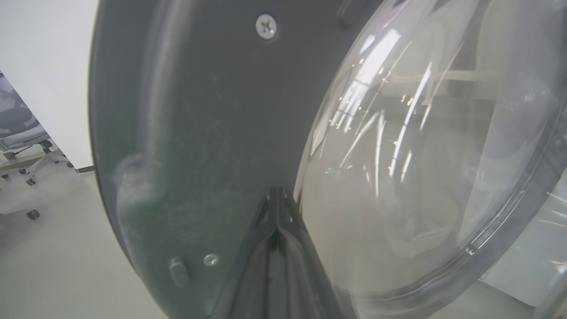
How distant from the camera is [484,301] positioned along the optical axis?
45.0cm
